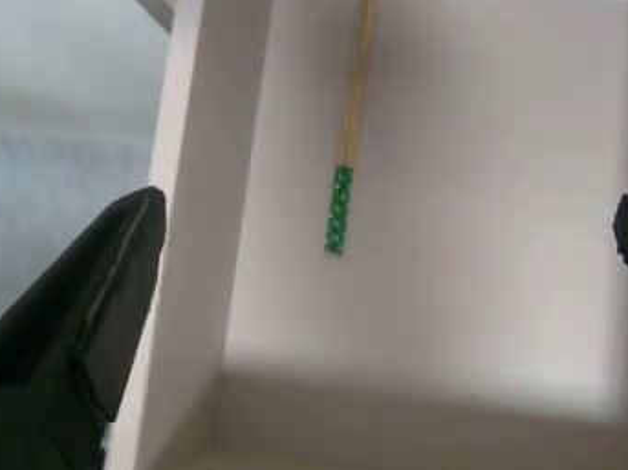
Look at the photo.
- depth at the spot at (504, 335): 438 mm
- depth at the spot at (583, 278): 424 mm
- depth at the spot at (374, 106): 468 mm
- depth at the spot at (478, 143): 447 mm
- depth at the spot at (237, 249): 480 mm
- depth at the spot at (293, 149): 476 mm
